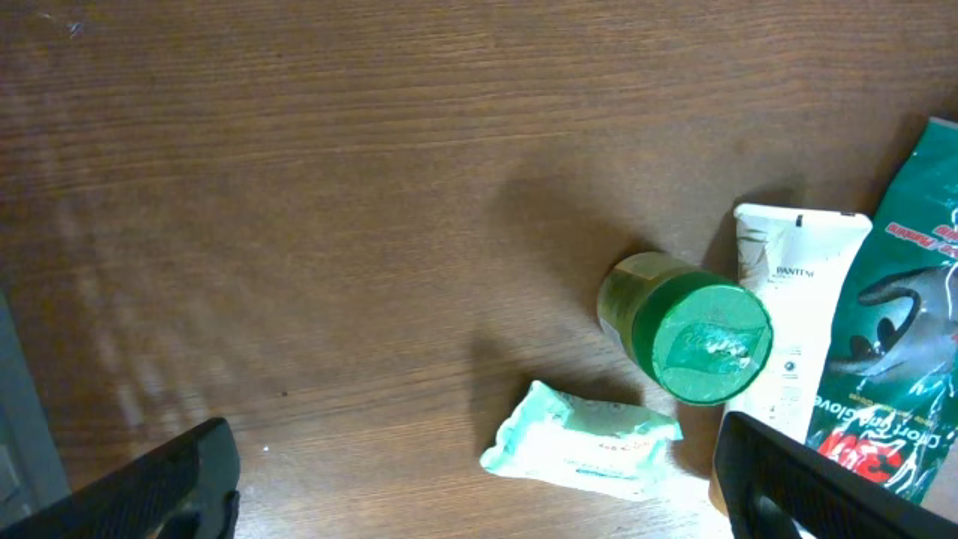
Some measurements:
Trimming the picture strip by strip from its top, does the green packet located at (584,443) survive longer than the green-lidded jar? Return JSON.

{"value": "yes"}

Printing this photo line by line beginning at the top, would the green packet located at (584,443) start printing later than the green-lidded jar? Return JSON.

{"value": "yes"}

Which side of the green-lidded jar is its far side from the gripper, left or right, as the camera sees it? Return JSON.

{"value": "right"}

